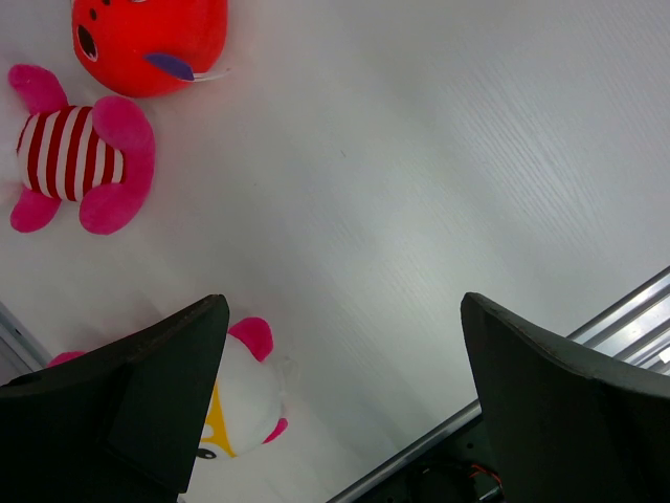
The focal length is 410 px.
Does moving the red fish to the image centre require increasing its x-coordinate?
yes
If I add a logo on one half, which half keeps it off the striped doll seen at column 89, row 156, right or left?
right
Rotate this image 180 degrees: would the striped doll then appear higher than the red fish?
yes
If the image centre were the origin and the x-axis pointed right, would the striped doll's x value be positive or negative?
negative
